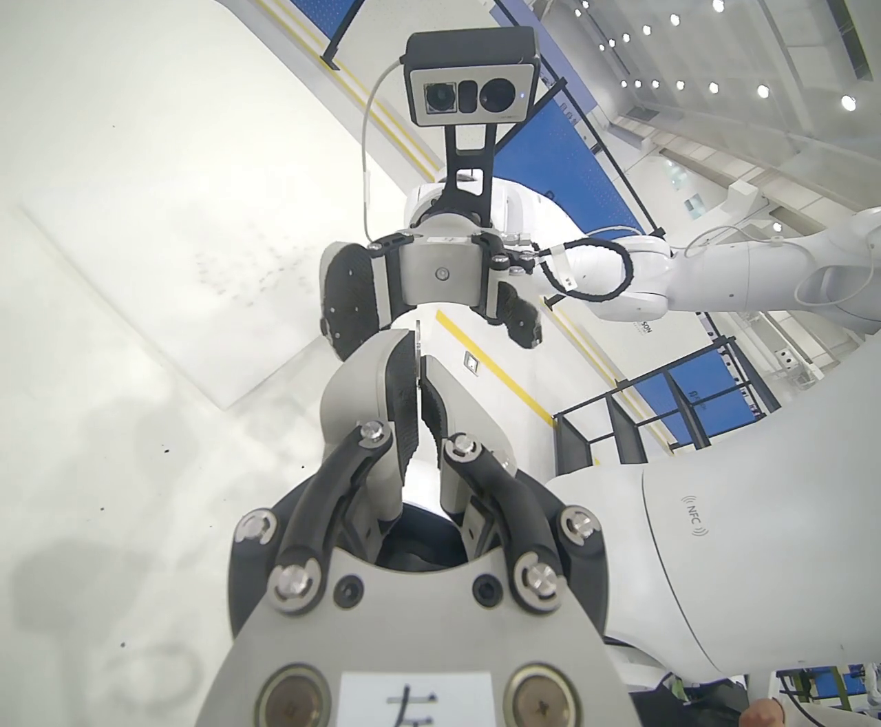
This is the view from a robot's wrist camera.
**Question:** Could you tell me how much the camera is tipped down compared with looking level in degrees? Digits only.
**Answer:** 32

